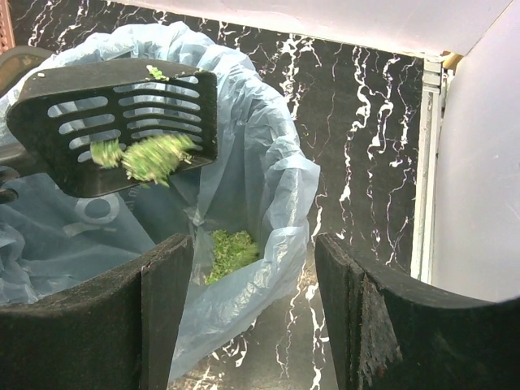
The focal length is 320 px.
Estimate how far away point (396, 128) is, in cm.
54.5
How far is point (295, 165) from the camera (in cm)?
21.5
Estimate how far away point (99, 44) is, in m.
0.247
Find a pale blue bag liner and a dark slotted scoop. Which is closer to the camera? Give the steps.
Pale blue bag liner: at (60, 240), depth ≈ 27.7 cm
Dark slotted scoop: at (54, 119), depth ≈ 18.6 cm
Depths: 18.6 < 27.7
Closer to the camera: dark slotted scoop
